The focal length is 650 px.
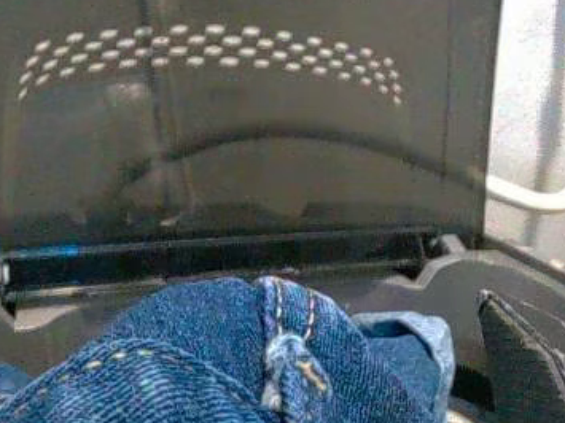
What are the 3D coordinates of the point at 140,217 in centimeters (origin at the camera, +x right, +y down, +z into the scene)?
(-9.5, 0.4, 42.9)

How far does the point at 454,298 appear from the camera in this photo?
0.487 m

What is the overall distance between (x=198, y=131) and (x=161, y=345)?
1.167 feet

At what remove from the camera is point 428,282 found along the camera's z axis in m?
0.483

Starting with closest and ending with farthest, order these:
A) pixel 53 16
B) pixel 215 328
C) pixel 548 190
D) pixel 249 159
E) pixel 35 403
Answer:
pixel 35 403 < pixel 215 328 < pixel 53 16 < pixel 249 159 < pixel 548 190

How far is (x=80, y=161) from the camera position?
40.4 centimetres

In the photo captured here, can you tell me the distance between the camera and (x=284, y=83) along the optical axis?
0.449 m

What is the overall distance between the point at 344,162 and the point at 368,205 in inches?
1.55

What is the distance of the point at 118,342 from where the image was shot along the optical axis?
0.287ft

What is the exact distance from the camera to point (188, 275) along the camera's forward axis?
17.10 inches

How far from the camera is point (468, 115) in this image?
1.673 ft

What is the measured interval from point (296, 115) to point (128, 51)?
0.412 ft

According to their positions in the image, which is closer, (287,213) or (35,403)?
(35,403)

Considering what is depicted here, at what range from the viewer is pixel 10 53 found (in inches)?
14.53

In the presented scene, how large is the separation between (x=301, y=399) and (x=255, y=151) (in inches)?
14.46

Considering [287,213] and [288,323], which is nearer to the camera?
[288,323]

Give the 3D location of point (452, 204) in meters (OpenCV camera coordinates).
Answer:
(0.134, -0.006, 0.519)

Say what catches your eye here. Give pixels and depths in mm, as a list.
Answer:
- dark tinted lid [164, 59]: 410 mm
